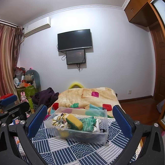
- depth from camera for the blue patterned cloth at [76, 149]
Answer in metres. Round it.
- 0.21m
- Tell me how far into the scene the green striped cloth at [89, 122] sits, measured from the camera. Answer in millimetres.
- 260mm
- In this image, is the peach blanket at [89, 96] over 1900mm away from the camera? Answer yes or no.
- No
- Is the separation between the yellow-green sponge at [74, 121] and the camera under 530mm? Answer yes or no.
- Yes
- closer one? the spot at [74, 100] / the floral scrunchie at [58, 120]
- The floral scrunchie at [58, 120]
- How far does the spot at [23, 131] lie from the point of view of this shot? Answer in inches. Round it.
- 2in
